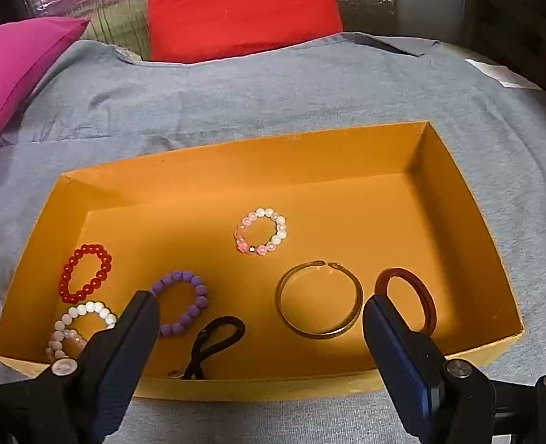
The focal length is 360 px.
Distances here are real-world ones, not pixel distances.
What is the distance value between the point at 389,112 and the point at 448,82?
127 mm

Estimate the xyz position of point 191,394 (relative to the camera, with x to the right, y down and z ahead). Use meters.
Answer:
(-0.050, 0.109, 0.201)

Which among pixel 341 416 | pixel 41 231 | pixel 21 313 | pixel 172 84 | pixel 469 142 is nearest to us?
pixel 341 416

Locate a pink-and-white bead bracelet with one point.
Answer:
[261, 231]

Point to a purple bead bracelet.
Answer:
[179,302]

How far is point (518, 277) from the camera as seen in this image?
0.24 metres

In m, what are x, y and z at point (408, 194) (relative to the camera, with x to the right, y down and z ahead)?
(0.125, -0.024, 0.310)

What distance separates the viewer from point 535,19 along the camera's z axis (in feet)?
1.86

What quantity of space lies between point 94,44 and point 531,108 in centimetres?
69.1

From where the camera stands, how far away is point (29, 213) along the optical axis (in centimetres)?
38.3

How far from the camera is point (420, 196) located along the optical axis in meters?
0.31

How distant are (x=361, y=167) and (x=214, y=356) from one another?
20.8 centimetres

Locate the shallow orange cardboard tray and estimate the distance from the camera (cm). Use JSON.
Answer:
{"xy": [467, 202], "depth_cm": 23.2}

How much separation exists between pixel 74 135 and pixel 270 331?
412mm

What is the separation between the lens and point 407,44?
0.52 meters

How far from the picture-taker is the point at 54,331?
269 mm

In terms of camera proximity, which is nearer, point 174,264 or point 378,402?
point 378,402

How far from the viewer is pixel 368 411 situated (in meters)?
0.20

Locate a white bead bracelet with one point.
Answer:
(82, 324)

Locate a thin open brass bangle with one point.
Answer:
[319, 306]

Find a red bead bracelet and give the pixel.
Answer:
(85, 273)

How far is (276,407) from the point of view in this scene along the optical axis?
21.5 centimetres

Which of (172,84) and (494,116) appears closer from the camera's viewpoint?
(494,116)
